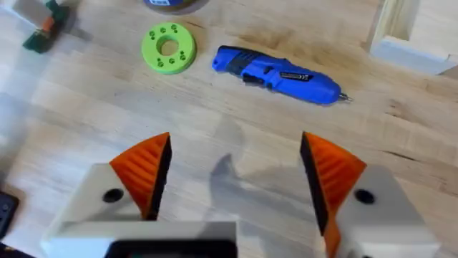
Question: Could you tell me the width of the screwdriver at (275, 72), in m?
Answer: About 0.053m.

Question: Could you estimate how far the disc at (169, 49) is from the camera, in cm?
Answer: About 45.5cm.

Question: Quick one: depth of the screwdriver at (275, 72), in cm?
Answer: About 40.1cm.

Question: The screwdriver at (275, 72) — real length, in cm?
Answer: About 22.4cm.

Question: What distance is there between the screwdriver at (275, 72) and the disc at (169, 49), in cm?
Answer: About 19.0cm.

